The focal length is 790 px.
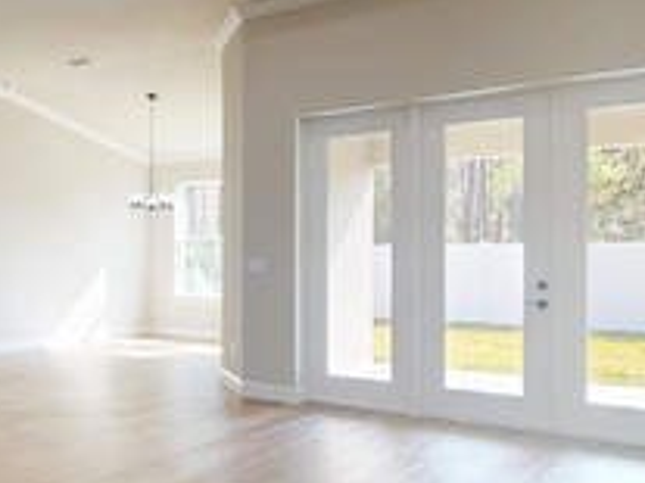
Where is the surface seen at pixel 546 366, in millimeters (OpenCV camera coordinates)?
(1345, 812, 5613)

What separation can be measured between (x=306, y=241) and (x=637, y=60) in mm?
2484

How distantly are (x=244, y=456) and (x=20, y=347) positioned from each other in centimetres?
560

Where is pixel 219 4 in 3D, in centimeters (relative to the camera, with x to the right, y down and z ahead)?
(-89, -192, 640)

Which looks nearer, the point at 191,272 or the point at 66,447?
the point at 66,447

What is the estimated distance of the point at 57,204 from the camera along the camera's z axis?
9869 millimetres

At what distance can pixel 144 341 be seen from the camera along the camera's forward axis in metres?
10.6

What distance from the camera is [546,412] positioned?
5.59 m

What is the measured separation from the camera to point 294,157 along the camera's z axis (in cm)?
641

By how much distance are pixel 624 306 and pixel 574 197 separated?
731mm

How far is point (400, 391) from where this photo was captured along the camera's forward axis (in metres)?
6.03

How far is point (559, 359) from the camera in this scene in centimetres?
558

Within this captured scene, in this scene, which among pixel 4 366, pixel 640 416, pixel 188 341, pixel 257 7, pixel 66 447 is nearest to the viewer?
pixel 66 447

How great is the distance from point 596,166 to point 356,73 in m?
1.72

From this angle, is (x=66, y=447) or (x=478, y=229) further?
(x=478, y=229)

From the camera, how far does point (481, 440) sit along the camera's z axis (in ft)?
17.4

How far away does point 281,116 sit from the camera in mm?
6436

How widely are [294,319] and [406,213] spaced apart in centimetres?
119

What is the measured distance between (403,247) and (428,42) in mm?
1444

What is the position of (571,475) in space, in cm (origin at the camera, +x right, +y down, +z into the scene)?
(123, 125, 463)

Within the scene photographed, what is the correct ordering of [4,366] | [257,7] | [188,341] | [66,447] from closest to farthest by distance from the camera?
1. [66,447]
2. [257,7]
3. [4,366]
4. [188,341]

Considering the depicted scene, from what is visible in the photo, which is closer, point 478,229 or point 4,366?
point 478,229

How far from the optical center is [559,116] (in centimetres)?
561
